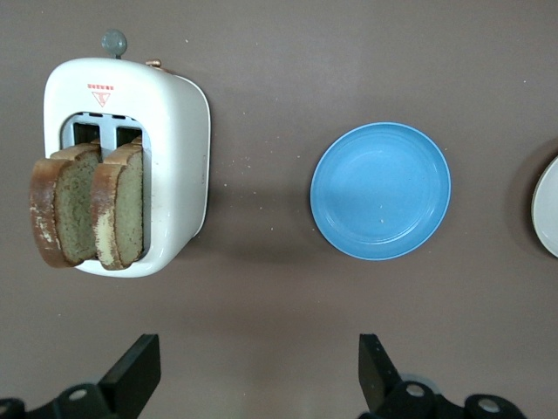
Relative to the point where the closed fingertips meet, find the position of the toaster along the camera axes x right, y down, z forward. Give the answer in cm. (-14.6, -16.7, 14.8)
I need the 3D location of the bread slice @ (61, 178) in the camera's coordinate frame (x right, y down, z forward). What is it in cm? (-17.9, -2.8, 27.3)
